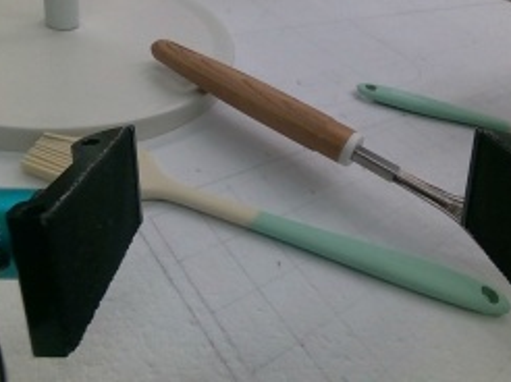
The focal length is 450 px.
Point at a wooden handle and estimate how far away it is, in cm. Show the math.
Position in the image: (260, 100)
Edge pixels: (245, 113), (262, 82)
Apparent size = √((262 − 245)² + (113 − 82)²) = 35 px
Actual size ≈ 1.7 cm
Depth = focal length × actual size / apparent size = 450 × 1.7 / 35 = 21.9 cm
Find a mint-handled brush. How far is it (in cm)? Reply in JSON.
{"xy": [404, 270], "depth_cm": 17.9}
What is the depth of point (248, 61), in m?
0.31
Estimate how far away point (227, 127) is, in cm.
24.2
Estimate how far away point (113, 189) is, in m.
0.09
